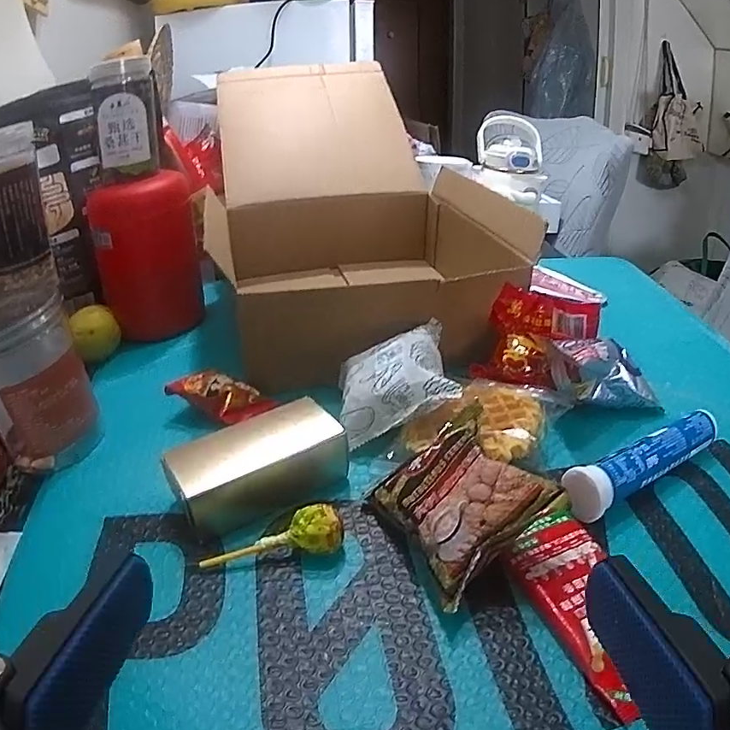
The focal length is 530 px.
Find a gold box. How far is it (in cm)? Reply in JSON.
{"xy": [262, 466], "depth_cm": 27.8}
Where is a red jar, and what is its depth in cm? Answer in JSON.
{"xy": [144, 219], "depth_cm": 40.9}
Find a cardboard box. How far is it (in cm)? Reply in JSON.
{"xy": [329, 238], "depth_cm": 57.5}
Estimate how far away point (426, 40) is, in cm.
329.3
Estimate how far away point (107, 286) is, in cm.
44.7
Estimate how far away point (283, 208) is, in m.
0.541
